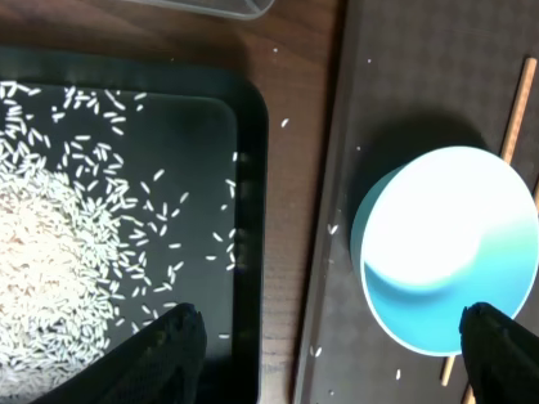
How much further along its pointing direction must the tool tip go to reach the level of the black tray seen at (200, 121), in metres? Format: JSON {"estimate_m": 0.150}
Determine whether the bowl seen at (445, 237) is positioned to the right of the gripper in the frame. Format: JSON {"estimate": true}
how far forward must the claw go to be level with the bowl
Use metres. Format: JSON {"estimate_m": 0.165}
How far is the black tray seen at (200, 121) laterally from where the fingertips are, in metres? Format: JSON Positive means left. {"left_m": 0.071}
